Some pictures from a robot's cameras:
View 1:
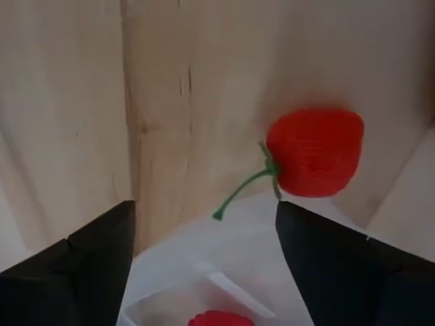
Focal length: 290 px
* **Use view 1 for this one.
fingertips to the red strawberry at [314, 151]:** 2 inches.
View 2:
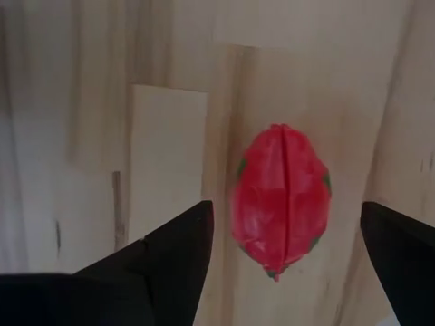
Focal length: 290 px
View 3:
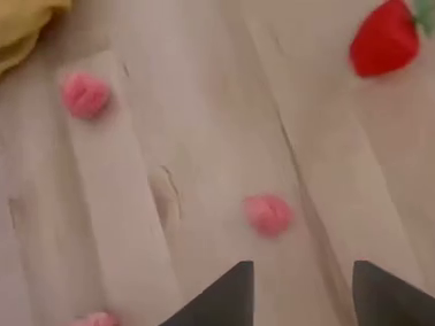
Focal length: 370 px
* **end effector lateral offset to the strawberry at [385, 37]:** Right 2 inches.
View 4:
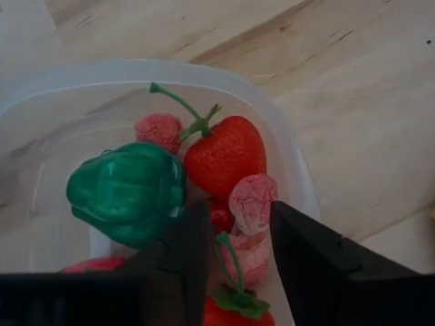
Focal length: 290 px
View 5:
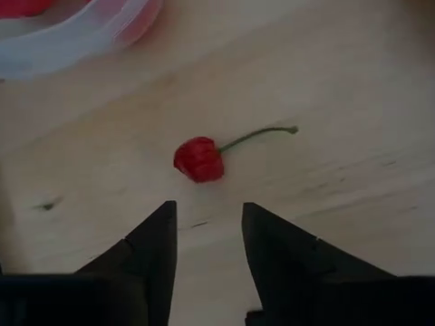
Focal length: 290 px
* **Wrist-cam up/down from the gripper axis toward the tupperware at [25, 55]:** Up.
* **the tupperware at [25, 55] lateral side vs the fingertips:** Left.
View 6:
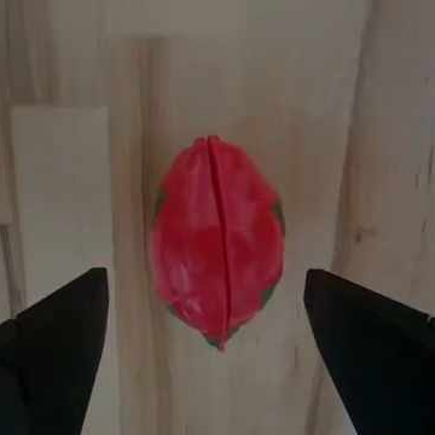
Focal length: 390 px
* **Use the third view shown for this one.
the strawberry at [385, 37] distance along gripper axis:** 5 inches.
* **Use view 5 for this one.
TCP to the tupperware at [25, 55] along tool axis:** 2 inches.
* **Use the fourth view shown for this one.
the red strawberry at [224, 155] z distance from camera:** 5 inches.
